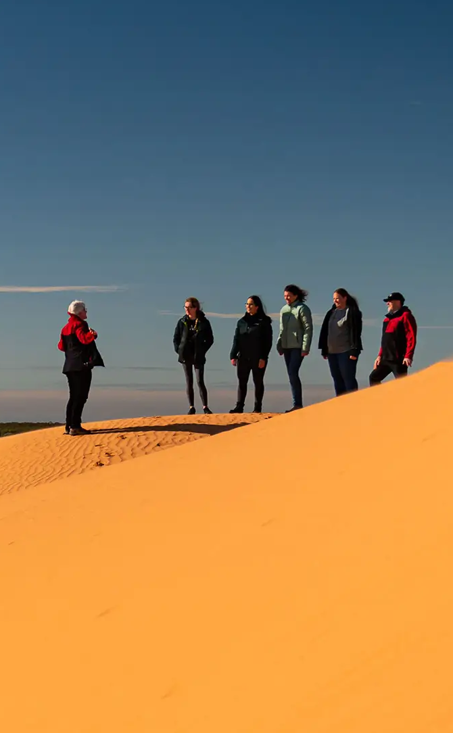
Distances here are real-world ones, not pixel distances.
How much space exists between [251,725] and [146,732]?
0.53 metres

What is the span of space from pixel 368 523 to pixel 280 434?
3.23 m

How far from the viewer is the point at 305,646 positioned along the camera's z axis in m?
4.31

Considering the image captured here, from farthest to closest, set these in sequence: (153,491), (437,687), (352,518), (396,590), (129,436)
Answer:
(129,436), (153,491), (352,518), (396,590), (437,687)

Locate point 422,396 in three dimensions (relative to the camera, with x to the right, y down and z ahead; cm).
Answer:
(150, 23, 771)

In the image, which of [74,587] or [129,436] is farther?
[129,436]

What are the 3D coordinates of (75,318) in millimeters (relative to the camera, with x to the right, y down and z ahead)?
(-2250, -702, 14990)

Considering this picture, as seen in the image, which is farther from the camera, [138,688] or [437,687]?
[138,688]

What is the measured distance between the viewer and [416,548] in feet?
15.8

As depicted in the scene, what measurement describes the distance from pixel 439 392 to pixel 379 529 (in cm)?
262

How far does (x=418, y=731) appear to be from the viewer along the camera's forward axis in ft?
11.4

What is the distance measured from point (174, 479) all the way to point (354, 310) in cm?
664

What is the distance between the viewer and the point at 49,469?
15904 mm

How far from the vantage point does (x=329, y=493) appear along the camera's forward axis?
6.03 m

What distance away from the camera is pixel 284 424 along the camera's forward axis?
9.06 metres

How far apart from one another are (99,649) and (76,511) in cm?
295

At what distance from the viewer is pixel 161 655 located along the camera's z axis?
477 centimetres

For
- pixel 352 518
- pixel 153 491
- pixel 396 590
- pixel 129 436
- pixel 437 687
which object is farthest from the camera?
pixel 129 436

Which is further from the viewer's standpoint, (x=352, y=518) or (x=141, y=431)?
(x=141, y=431)

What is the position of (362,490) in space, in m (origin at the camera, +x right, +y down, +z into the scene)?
(0.80, 0.73, 5.89)

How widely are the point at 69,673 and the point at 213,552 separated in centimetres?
115

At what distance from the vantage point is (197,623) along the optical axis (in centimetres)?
493

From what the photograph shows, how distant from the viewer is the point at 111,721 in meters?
4.38
